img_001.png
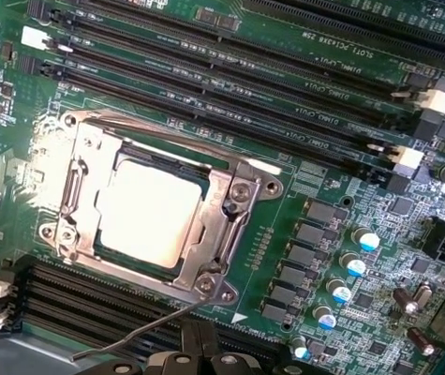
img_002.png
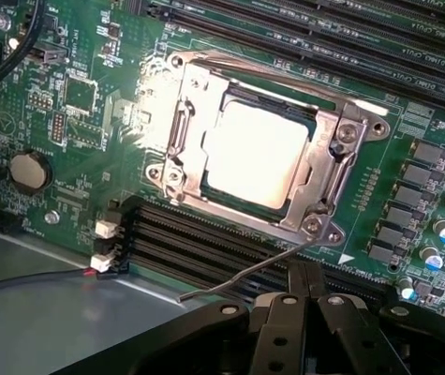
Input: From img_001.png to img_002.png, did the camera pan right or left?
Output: Left
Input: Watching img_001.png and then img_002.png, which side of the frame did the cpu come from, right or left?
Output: Left
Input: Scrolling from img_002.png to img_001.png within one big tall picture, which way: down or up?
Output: Up
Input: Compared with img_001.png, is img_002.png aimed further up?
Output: No
